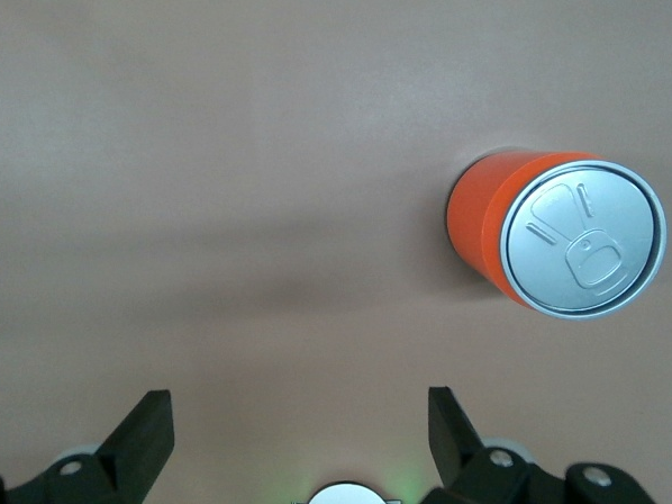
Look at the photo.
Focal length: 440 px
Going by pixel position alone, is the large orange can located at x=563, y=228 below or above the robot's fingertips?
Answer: Above
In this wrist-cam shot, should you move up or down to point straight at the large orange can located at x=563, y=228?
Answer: Up
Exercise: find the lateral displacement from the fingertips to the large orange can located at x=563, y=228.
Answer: Right by 249 millimetres
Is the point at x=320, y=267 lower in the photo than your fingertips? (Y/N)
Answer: N
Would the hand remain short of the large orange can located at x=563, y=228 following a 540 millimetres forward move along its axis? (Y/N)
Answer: N
